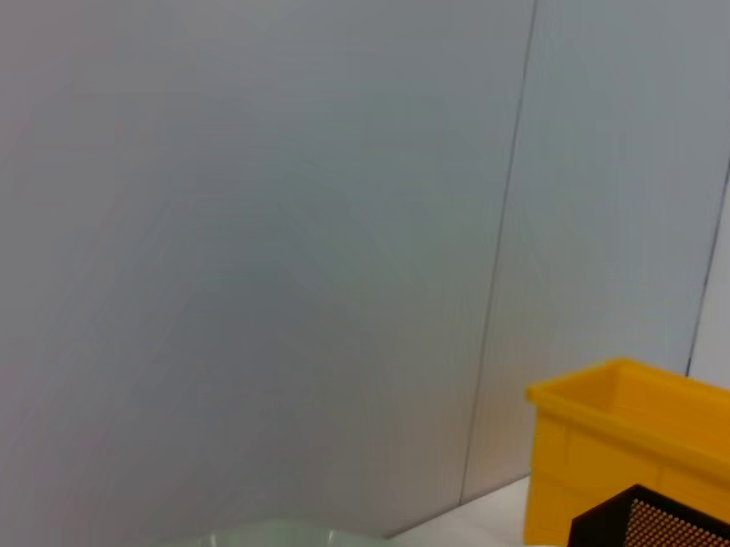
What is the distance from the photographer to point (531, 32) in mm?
538

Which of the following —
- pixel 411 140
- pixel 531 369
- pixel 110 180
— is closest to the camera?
pixel 110 180

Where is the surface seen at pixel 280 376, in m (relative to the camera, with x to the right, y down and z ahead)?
(-0.048, 0.059, 0.443)

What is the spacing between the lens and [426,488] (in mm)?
579

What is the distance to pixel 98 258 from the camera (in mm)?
346

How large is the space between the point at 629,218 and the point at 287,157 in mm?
410

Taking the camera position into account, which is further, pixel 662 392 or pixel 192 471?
pixel 662 392

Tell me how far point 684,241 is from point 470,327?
0.353 meters

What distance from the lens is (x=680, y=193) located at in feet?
2.539

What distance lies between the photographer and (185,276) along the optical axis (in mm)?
381

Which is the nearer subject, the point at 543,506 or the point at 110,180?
the point at 110,180

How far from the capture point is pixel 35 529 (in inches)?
14.06

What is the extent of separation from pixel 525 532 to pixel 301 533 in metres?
0.194

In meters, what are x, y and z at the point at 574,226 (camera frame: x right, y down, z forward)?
(0.172, -0.039, 0.642)

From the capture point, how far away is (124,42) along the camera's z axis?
0.331m

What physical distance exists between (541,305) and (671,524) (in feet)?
0.792

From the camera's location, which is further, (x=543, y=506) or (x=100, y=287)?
(x=543, y=506)

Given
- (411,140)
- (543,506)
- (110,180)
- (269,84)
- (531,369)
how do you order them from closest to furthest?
(110,180) → (269,84) → (411,140) → (543,506) → (531,369)

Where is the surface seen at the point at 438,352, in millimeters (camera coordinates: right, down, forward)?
(52, 56, 548)

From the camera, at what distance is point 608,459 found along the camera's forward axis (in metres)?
0.503

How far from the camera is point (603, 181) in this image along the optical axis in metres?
0.658

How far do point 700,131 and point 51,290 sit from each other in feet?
2.138

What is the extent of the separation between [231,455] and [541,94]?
33.3cm
